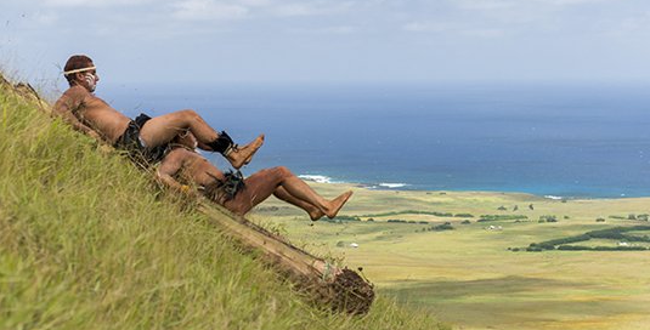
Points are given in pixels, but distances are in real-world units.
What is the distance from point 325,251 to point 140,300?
7883 mm

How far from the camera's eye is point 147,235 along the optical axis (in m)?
7.42

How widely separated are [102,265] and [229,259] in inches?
101

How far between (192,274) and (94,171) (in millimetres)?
2330

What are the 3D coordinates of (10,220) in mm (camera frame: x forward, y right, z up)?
(6832, -2405, -422)

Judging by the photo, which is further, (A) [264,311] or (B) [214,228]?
(B) [214,228]

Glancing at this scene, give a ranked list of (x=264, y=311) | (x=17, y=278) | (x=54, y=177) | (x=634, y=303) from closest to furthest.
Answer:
(x=17, y=278)
(x=264, y=311)
(x=54, y=177)
(x=634, y=303)

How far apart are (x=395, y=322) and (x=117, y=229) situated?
571 centimetres

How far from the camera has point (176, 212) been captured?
30.3 ft

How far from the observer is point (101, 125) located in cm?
1043

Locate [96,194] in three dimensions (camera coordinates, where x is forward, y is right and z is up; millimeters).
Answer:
(8141, -2084, -271)

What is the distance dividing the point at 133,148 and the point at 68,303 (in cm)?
477

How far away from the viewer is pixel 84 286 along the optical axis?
6.22 metres

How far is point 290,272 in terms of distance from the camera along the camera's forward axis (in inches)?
378

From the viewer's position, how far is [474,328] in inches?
1357

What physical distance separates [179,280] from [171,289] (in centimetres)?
27

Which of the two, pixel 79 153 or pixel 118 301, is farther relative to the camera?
pixel 79 153

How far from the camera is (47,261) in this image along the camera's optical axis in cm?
638

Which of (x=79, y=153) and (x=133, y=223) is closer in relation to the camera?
(x=133, y=223)

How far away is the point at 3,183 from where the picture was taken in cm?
753

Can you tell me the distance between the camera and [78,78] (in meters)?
10.9

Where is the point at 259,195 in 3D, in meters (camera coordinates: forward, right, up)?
(10.31, -0.76, -0.36)

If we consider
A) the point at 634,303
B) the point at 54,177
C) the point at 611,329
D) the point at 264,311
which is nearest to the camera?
the point at 264,311
